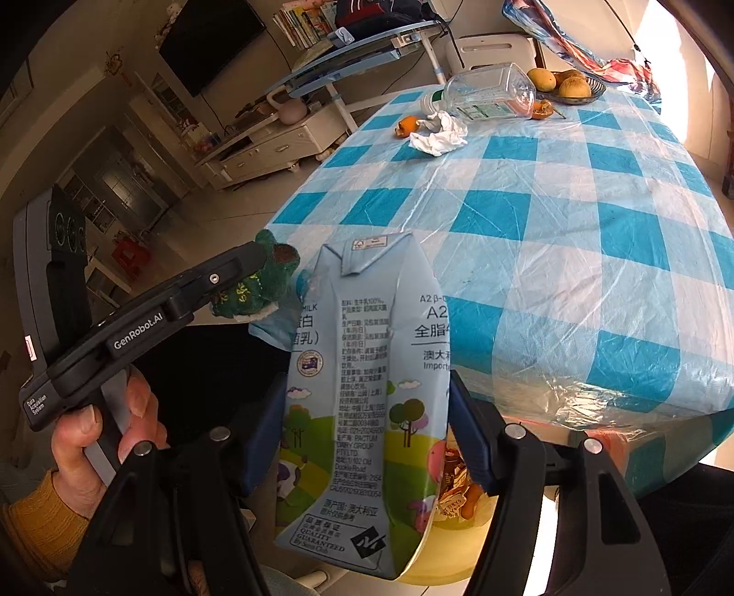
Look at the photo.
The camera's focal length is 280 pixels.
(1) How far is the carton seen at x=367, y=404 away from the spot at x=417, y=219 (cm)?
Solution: Looks like 17 centimeters.
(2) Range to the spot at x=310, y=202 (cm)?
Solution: Roughly 31 centimeters.
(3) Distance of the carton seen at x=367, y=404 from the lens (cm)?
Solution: Estimated at 9 centimeters.
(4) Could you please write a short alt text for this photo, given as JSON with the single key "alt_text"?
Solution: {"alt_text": "A wide-angle view of a gripper holding a light blue milk carton beside a table with a blue-and-white checked cover, while a hand grips another handheld device at the left."}
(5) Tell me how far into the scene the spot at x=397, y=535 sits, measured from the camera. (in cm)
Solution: About 7 centimeters.
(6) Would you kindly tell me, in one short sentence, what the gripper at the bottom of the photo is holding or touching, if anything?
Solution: The gripper is holding a light blue carton with a colourful farm scene printed on it.
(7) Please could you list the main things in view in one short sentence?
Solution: In view are a checked tablecloth, a clear plastic container, round yellowish fruit in a dark dish, crumpled white tissue, a printed carton, a wall-mounted screen, a low white cabinet, a side table with books and a bag, and a hand holding a black device.
